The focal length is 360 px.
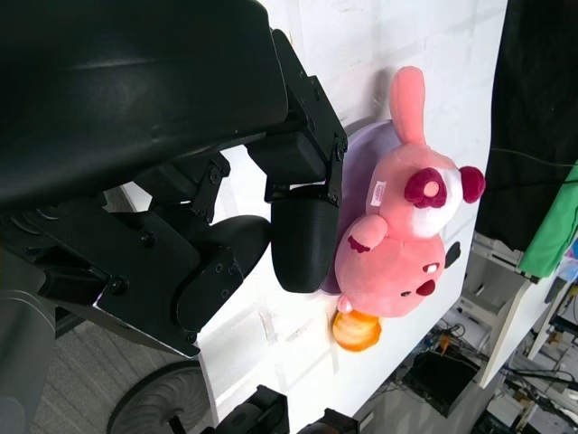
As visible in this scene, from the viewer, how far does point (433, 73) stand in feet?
1.36

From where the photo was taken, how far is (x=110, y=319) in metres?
0.08

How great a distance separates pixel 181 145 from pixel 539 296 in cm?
148.5

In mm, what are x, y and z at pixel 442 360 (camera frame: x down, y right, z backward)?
(1016, 1049, -2522)

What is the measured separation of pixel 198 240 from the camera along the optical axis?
11.1 cm

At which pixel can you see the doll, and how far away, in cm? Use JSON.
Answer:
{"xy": [406, 235], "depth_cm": 33.9}

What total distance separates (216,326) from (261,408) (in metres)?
0.09

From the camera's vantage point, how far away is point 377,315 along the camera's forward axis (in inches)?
14.91

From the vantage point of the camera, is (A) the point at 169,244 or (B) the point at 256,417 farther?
(B) the point at 256,417

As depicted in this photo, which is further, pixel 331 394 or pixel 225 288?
pixel 331 394

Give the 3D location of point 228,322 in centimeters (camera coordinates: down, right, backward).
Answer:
(10.2, -6.3, -34.7)

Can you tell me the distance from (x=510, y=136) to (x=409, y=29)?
607 mm

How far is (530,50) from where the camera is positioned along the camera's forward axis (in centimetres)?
70.4

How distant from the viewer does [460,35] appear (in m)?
0.42

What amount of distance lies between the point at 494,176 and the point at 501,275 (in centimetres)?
258.9

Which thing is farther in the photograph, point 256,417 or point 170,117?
point 256,417

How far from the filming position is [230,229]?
0.12 m

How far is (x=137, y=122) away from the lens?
6.1 centimetres
